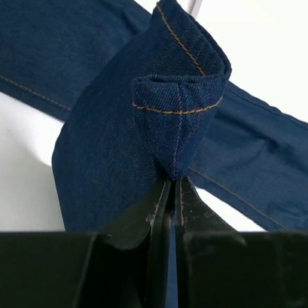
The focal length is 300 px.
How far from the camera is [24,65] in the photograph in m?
0.310

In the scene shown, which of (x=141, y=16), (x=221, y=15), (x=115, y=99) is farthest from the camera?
(x=221, y=15)

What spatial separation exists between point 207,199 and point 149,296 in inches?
13.20

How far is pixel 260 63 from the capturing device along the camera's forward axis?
0.438 m

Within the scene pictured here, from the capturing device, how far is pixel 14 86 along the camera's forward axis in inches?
12.11

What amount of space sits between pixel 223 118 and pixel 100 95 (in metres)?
0.246

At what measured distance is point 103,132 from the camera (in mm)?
178

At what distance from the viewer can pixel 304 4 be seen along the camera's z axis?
0.479 m

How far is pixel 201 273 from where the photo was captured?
0.104 ft

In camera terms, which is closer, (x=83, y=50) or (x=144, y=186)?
(x=144, y=186)

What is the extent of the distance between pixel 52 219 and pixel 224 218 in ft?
0.736

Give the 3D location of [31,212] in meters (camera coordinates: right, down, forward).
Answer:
(-0.125, 0.060, 0.316)

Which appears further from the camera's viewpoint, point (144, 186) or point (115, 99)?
point (115, 99)

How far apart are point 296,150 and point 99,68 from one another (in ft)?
1.076

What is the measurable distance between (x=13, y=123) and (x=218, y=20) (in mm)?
296

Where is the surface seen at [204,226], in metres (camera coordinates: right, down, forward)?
(0.014, 0.020, 0.080)

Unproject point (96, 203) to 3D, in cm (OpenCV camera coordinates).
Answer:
(-3.3, 2.9, 17.7)

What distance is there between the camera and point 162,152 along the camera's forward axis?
13.0 cm

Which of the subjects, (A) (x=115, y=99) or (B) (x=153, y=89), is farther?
(A) (x=115, y=99)

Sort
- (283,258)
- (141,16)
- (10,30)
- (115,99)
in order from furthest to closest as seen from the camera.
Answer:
(141,16), (10,30), (115,99), (283,258)

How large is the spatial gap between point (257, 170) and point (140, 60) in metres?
0.322

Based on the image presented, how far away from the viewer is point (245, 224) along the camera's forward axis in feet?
1.393

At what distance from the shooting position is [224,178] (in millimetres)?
401
